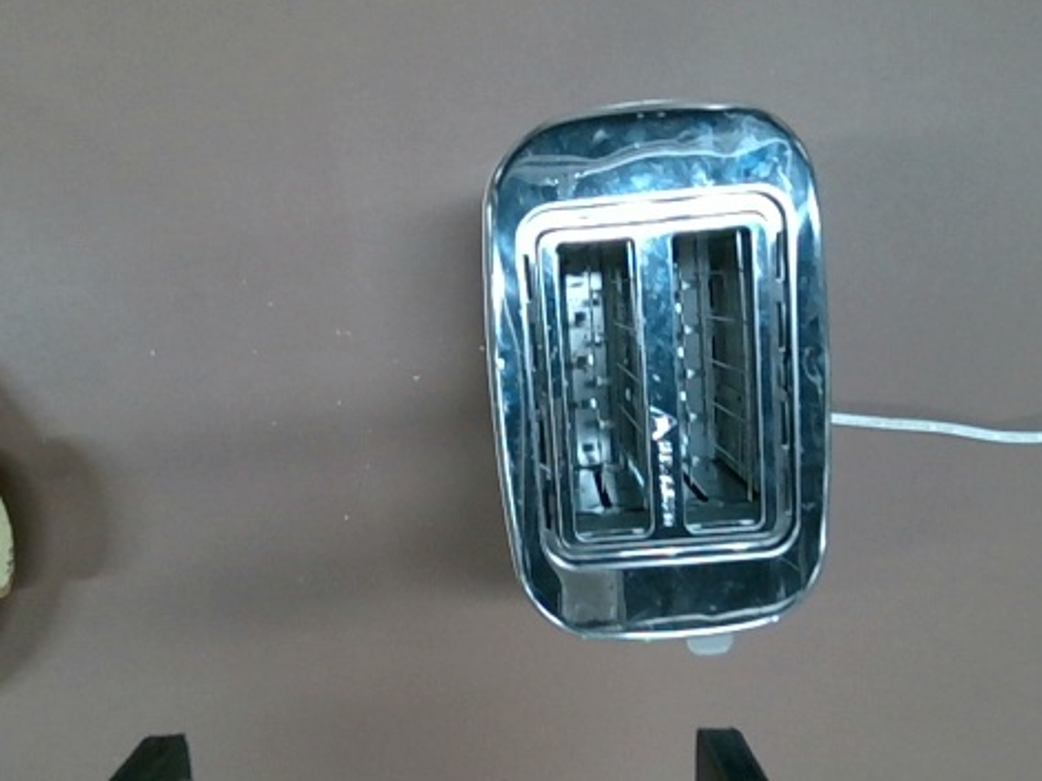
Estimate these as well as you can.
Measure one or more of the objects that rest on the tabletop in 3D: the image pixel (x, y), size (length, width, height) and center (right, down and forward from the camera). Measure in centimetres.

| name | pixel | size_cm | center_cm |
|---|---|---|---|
| silver metal toaster | [658, 350] | [24.1, 15.1, 18.4] | [6.5, -1.2, 48.1] |

